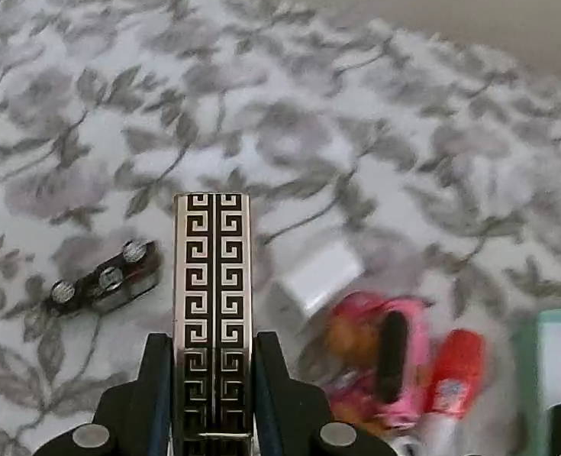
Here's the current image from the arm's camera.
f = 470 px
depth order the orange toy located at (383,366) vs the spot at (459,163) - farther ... spot at (459,163)
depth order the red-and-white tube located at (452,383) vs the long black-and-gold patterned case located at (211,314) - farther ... red-and-white tube
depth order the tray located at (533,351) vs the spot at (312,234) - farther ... spot at (312,234)
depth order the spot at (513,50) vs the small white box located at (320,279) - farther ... spot at (513,50)
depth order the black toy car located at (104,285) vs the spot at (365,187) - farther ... spot at (365,187)
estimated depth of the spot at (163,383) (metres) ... 0.09
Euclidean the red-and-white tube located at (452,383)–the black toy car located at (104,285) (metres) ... 0.19
